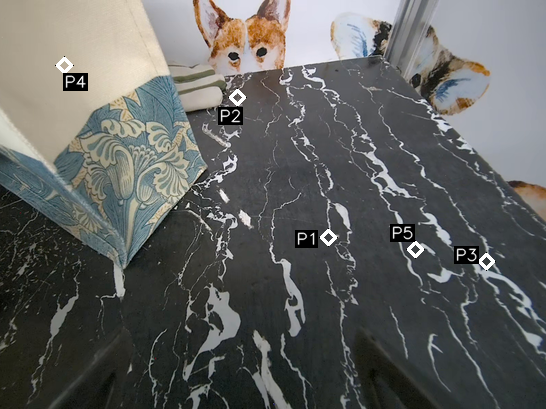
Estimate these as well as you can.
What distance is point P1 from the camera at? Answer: approximately 20.0 cm
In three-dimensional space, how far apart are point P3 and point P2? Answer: approximately 31.7 cm
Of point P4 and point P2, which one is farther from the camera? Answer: point P2
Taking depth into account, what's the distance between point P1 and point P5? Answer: approximately 6.6 cm
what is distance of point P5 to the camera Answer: approximately 19.6 cm
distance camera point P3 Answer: approximately 19.2 cm
